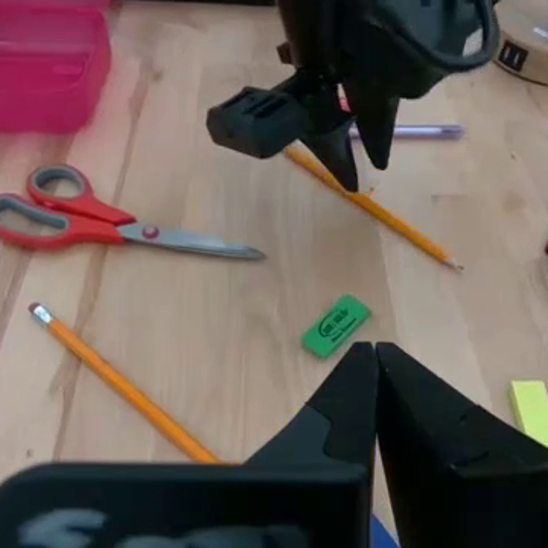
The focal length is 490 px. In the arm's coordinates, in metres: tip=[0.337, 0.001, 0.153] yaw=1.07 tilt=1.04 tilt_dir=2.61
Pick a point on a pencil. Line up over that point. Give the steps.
Pencil: pixel (390, 221)
Going straight down, the gripper lands at: (323, 527)
Error right in the image: about 0.048 m
Error up in the image: about 0.204 m
Image right, in the arm's axes = (cos(yaw), sin(yaw)) = (cos(1.07), sin(1.07)) = (0.480, 0.877)
Image up, in the arm's axes = (-sin(yaw), cos(yaw)) = (-0.877, 0.480)
Move = error right * image right + error up * image up = 0.048 * (0.480, 0.877) + 0.204 * (-0.877, 0.480) = (-0.156, 0.140) m
Target = tip + move = (0.337, 0.001) + (-0.156, 0.140) = (0.181, 0.141) m
Distance to move = sqrt((-0.156)^2 + 0.140^2) = 0.210 m
Lined up before moving (within 0.02 m)? 0.210 >= 0.02, so no
